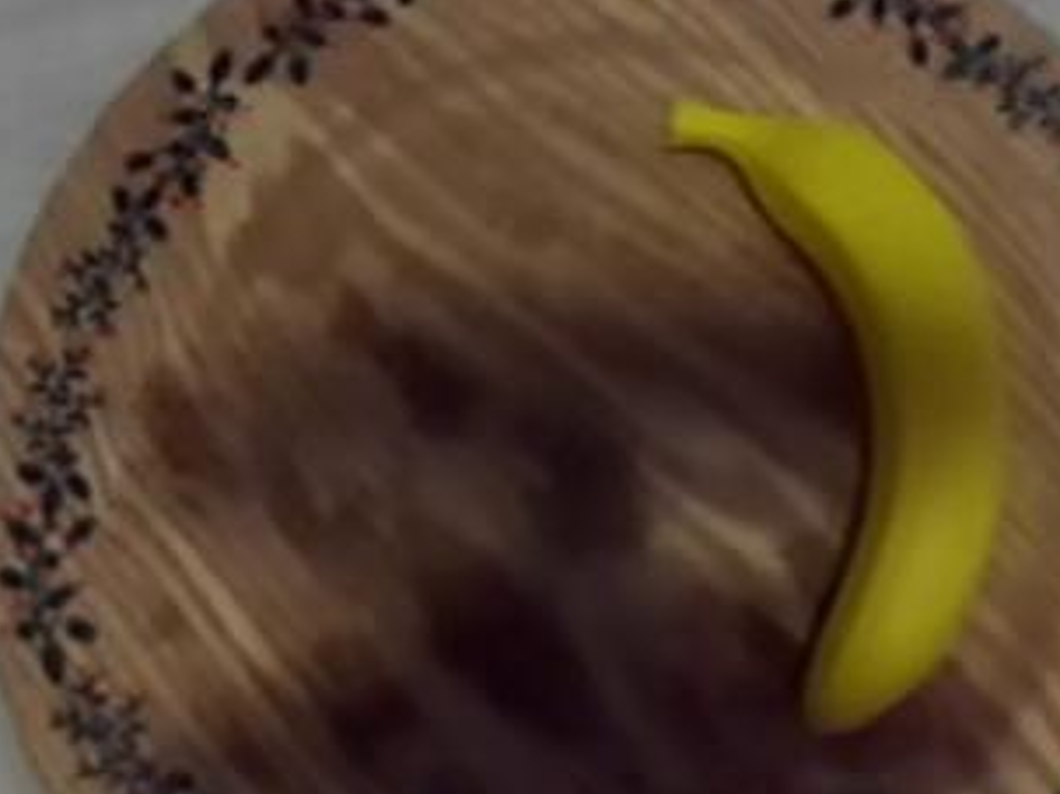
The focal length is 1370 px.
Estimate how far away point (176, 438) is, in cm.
29.3
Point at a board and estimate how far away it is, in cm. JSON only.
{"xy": [456, 473], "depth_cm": 30.4}
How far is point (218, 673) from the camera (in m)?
0.288
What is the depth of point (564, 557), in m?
0.305
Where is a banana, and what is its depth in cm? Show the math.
Position in the image: (911, 403)
Edge pixels: (810, 116), (938, 665)
Span in the image = √((938 - 810)² + (665 - 116)²) = 564 px
Physical span ≈ 12.6 cm
Distance from the camera = focal length × physical span / span in the image = 1370 × 12.6 / 564 = 30.6 cm
